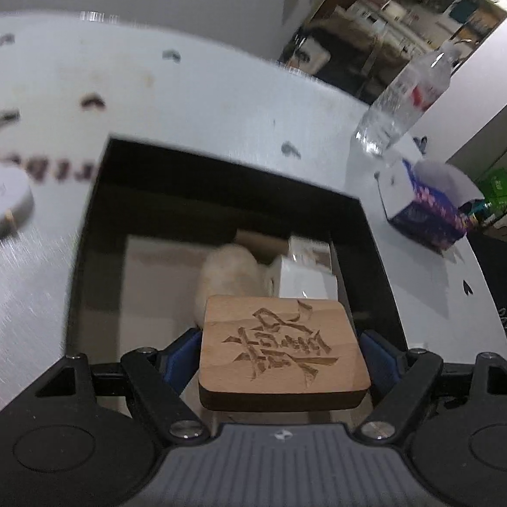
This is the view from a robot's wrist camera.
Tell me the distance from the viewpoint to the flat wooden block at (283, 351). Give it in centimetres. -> 12.5 cm
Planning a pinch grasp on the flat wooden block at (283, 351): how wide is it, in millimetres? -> 64 mm
